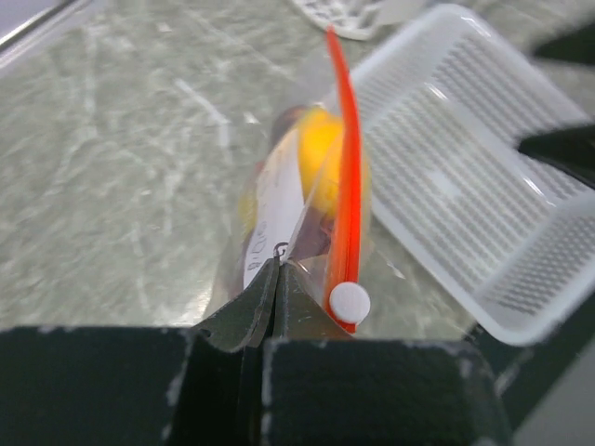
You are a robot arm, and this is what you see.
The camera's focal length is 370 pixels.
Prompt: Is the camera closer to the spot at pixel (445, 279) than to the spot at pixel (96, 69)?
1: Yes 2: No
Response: 1

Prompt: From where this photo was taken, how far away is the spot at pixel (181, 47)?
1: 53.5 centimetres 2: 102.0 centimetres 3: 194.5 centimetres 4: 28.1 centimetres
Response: 1

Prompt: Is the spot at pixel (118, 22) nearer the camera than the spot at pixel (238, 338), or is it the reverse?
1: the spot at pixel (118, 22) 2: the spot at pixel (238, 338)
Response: 2

